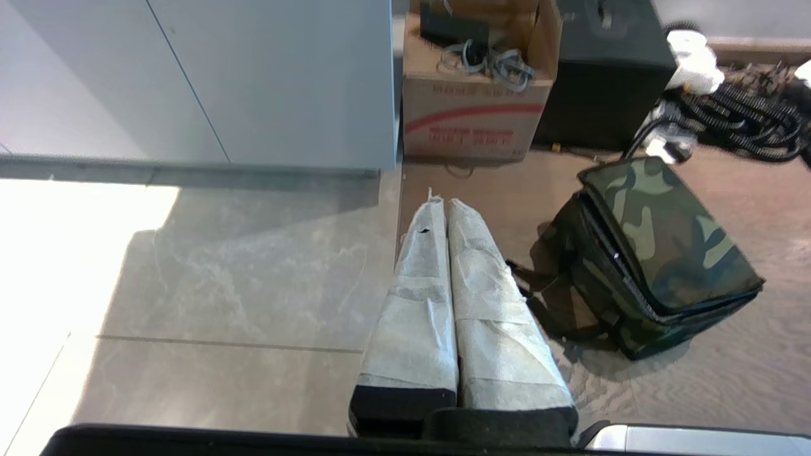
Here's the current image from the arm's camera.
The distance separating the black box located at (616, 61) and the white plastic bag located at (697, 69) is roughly thirty-four centimetres.
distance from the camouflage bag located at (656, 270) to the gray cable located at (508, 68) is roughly forty-six centimetres
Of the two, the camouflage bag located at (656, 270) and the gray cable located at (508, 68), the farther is the gray cable.
